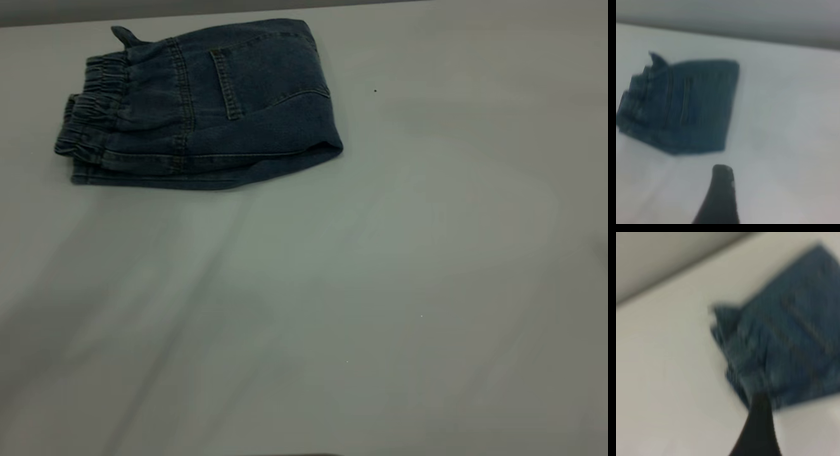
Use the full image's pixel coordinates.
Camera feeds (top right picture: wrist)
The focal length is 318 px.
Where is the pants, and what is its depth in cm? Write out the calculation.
Pixel: (680, 106)
Endpoints: (665, 151), (682, 62)
Apparent span = sqrt((682 - 665)^2 + (151 - 62)^2) = 91 px
Real span ≈ 22.6 cm
Distance = focal length * real span / apparent span = 318 * 22.6 / 91 = 79.0 cm
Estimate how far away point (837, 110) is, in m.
0.647
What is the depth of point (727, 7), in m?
0.806
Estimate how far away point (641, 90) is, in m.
0.775
